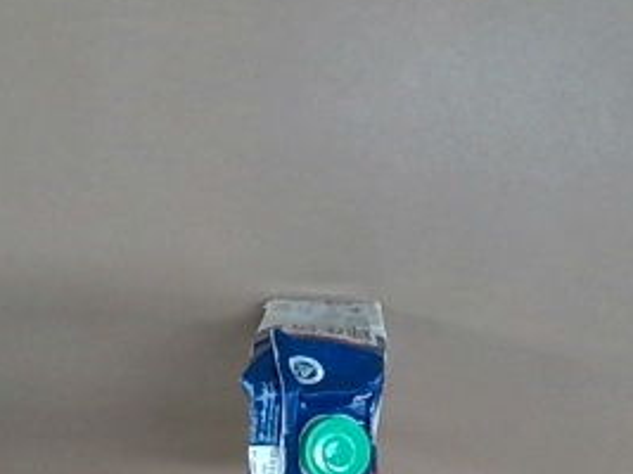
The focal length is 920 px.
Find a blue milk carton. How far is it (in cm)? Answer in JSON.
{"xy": [314, 382], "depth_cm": 41.8}
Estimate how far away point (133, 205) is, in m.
0.59
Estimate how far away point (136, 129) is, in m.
0.58
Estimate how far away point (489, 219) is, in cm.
59.3
